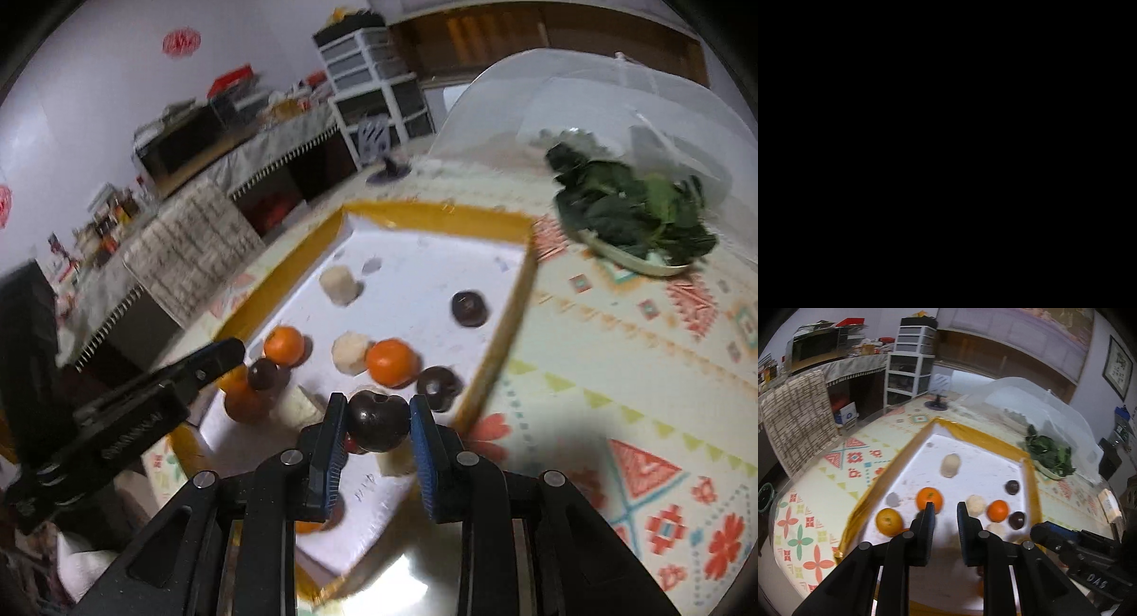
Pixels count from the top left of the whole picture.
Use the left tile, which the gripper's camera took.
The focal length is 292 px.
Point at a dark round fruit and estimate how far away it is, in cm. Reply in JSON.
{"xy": [378, 424], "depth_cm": 11.2}
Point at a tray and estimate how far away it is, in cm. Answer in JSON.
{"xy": [492, 361], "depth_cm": 16.8}
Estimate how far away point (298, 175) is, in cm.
173.1
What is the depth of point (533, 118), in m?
0.33
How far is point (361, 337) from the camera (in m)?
0.22
